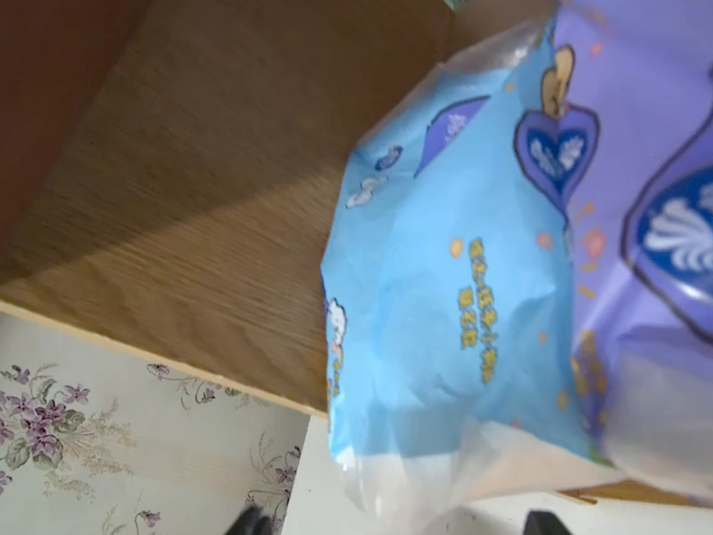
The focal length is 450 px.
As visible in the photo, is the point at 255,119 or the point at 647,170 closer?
the point at 647,170

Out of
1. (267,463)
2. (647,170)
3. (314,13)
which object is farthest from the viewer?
(267,463)

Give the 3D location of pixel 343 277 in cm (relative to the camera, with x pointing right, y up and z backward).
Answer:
(-0.4, -0.3, -15.4)

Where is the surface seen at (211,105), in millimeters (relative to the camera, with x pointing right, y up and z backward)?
(-55, 58, -180)

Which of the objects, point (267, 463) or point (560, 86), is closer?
point (560, 86)

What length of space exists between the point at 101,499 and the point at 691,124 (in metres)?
0.607

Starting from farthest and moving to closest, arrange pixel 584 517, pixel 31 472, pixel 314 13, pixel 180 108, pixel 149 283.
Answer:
pixel 31 472 > pixel 584 517 > pixel 314 13 > pixel 180 108 > pixel 149 283

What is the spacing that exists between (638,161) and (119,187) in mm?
148

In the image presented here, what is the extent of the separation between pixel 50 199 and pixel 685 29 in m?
0.162

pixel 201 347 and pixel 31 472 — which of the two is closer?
pixel 201 347

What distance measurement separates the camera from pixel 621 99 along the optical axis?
3.30 inches

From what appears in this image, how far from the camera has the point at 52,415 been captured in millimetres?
500

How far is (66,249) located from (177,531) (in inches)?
20.14

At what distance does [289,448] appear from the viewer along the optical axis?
0.629 metres

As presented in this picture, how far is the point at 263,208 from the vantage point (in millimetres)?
181

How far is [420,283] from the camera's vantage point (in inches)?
4.93

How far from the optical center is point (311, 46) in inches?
8.58

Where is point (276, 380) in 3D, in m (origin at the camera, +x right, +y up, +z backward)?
(-0.029, -0.039, -0.167)

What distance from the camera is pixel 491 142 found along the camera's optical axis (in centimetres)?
11.0

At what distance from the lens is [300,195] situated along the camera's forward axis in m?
0.193

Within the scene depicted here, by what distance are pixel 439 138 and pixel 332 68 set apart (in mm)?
107

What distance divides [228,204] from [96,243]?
0.149 ft

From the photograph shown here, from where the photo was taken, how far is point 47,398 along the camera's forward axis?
50.0 centimetres
